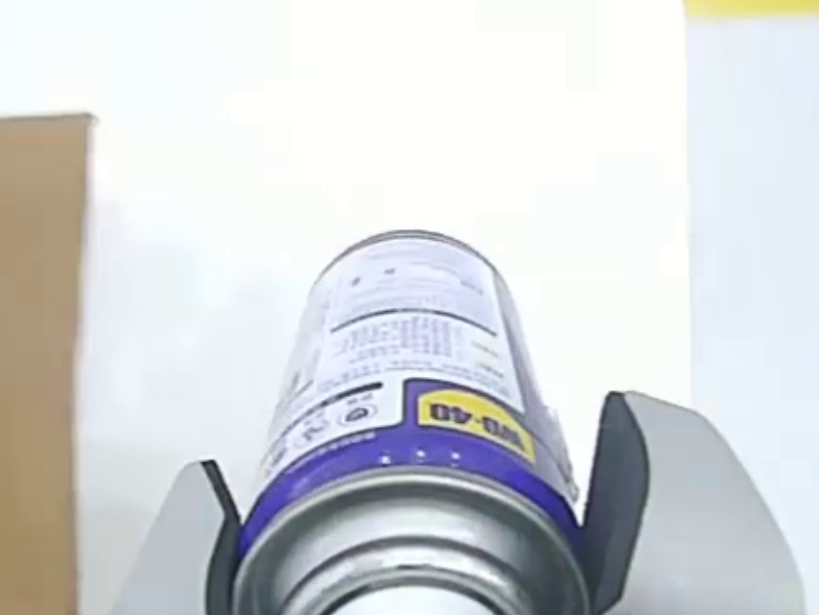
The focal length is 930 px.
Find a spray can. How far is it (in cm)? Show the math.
Position in the image: (410, 587)
Edges: (239, 556), (573, 507)
Span in pixels = sqrt((573 - 239)**2 + (556 - 507)**2) = 338 px
Physical span ~ 3.9 cm
Depth = focal length * physical span / span in pixels = 930 * 3.9 / 338 = 10.7 cm
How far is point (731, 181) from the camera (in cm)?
106.3
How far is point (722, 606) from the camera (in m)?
0.095
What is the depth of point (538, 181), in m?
0.430
